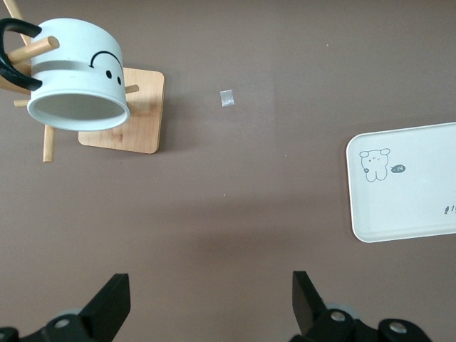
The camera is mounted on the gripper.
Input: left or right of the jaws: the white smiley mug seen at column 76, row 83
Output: left
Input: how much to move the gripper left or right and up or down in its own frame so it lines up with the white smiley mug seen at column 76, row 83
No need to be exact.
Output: left 135mm, then up 139mm
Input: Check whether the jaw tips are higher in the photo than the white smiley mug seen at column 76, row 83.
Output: no
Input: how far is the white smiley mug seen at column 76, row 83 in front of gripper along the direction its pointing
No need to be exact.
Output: approx. 107mm
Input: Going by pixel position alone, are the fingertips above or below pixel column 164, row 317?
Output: above
